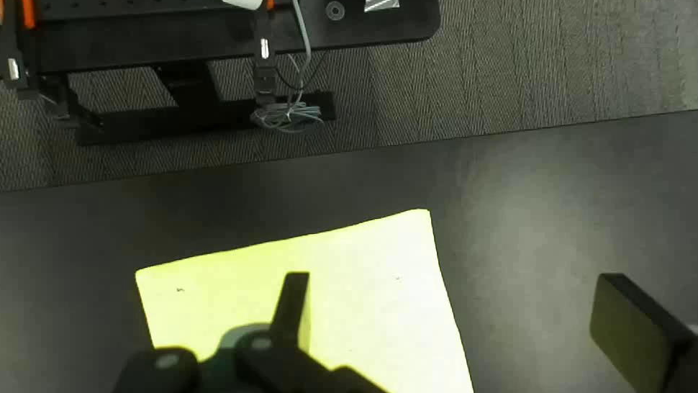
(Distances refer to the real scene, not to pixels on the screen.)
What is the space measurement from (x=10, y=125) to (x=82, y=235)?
0.812m

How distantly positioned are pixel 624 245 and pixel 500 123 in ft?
2.521

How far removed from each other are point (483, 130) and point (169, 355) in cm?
138.5

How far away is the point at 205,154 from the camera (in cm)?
128.2

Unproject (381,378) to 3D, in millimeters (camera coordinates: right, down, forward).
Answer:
(41, 226, 647)

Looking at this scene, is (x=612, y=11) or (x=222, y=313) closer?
(x=222, y=313)

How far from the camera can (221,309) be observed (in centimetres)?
60.8

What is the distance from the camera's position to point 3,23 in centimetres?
47.1

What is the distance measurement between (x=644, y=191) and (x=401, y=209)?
0.336 metres

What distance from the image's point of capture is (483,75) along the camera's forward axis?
1.424 m

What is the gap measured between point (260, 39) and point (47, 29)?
0.200 metres

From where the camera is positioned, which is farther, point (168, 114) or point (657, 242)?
point (168, 114)

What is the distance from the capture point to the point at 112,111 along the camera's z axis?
125.1 centimetres

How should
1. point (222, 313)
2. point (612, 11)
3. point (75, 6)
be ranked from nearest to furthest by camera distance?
point (75, 6) → point (222, 313) → point (612, 11)

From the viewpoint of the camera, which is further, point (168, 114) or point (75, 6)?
point (168, 114)

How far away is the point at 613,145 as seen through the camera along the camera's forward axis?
70.3 centimetres

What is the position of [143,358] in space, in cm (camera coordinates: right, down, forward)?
(-4.2, 3.3, 10.6)

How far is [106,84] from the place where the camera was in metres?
1.256

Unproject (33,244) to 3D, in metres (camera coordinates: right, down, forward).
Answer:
(-0.347, 0.053, 0.584)

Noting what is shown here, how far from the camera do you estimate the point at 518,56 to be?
1445mm

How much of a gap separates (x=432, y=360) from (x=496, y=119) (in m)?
0.920

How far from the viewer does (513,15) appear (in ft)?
4.751

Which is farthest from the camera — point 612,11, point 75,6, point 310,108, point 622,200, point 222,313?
point 612,11
